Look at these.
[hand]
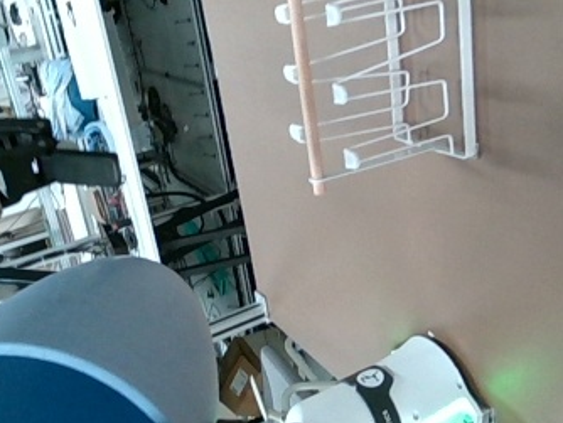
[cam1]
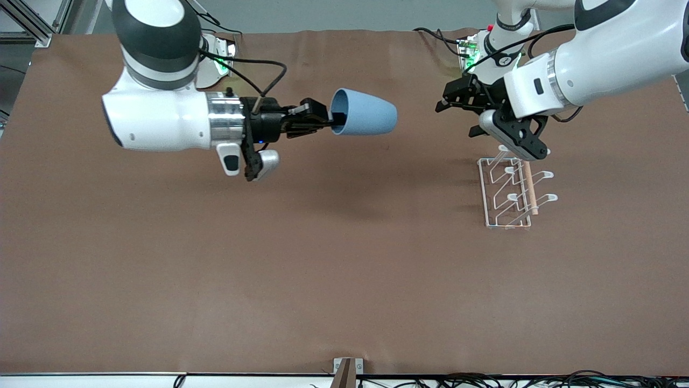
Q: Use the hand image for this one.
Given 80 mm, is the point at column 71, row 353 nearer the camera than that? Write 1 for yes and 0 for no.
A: 0
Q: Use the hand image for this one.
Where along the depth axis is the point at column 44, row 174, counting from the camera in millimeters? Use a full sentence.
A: The point at column 44, row 174 is at a depth of 366 mm.
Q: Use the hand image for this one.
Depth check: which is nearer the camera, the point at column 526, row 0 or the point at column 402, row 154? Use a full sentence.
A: Measured from the camera, the closer of the point at column 526, row 0 and the point at column 402, row 154 is the point at column 526, row 0.
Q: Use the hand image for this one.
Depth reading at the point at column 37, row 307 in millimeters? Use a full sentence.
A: The point at column 37, row 307 sits 145 mm from the camera.
